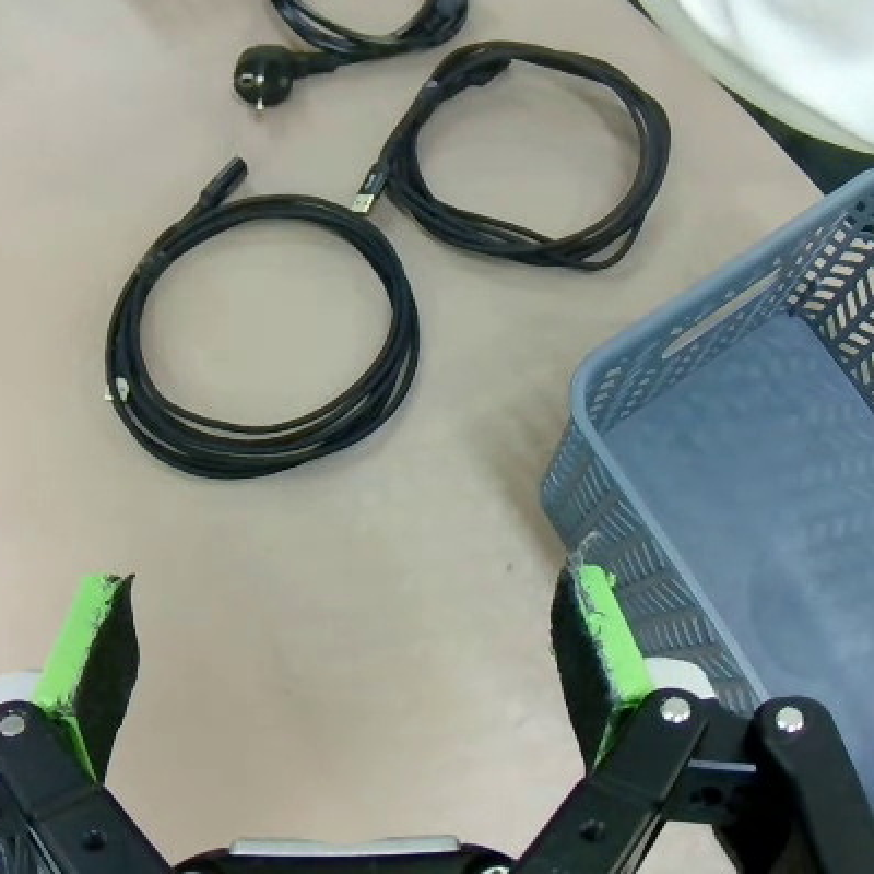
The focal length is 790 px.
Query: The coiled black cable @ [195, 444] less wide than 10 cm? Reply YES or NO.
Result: NO.
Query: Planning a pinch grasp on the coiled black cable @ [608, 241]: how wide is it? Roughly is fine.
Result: Approximately 16 cm.
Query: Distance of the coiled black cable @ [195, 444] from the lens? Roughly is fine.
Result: Approximately 39 cm.
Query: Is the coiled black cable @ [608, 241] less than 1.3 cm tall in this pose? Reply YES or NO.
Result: NO.
